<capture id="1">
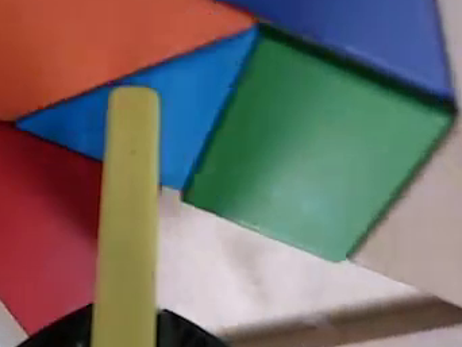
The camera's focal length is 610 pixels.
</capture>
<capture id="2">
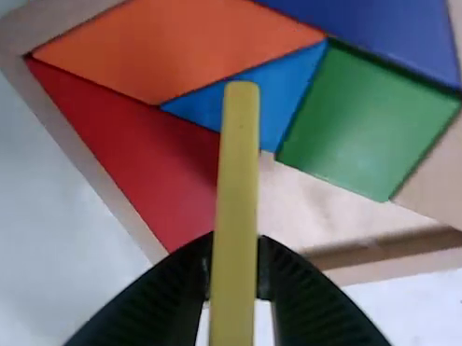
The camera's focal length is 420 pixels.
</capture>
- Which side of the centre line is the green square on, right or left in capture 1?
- right
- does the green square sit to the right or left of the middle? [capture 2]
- right
